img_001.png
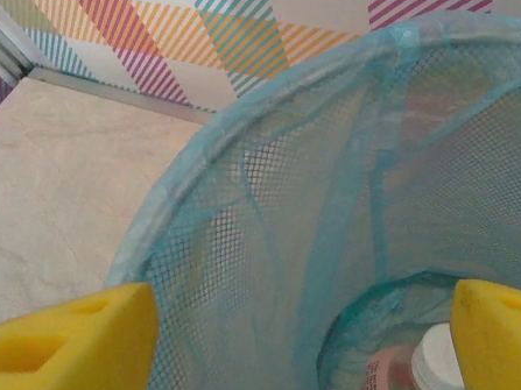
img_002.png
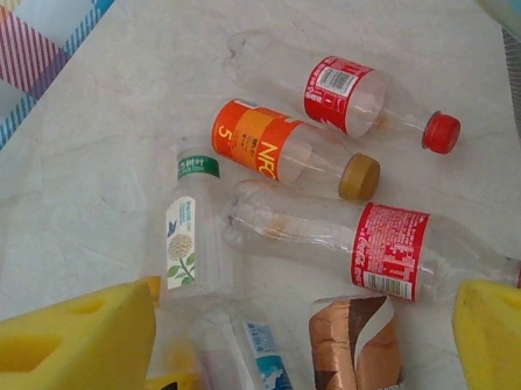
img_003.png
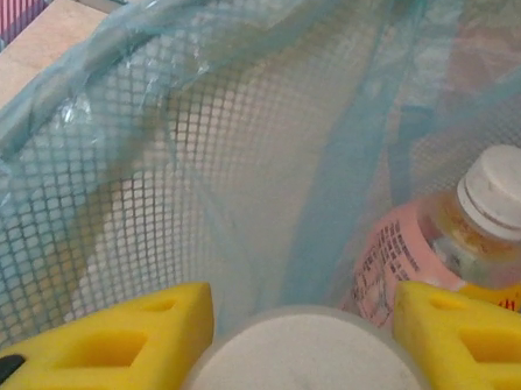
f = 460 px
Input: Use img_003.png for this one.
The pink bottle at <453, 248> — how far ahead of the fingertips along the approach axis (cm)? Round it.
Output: 7 cm
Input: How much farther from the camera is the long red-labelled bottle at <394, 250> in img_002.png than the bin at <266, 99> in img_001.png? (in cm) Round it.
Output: 11 cm
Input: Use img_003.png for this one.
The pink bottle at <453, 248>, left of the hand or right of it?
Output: right
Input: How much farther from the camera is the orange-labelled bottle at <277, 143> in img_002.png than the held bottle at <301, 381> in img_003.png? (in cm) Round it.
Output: 32 cm
